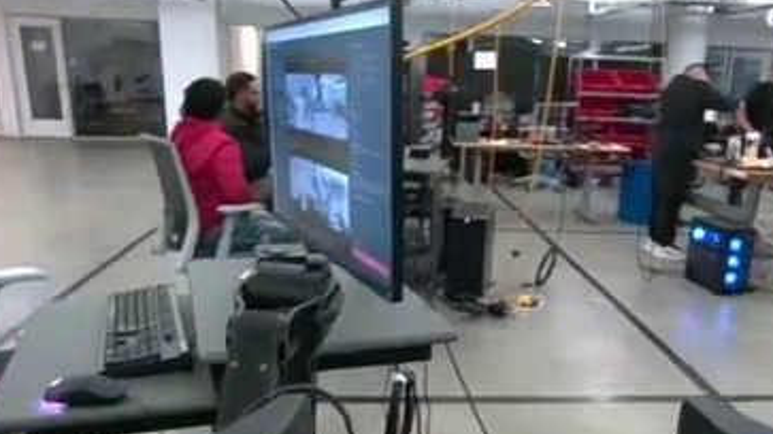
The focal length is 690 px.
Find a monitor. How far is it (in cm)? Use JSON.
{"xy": [333, 52], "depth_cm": 112.2}
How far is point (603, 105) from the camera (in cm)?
585.8
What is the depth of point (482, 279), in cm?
449.0
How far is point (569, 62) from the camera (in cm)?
575.3
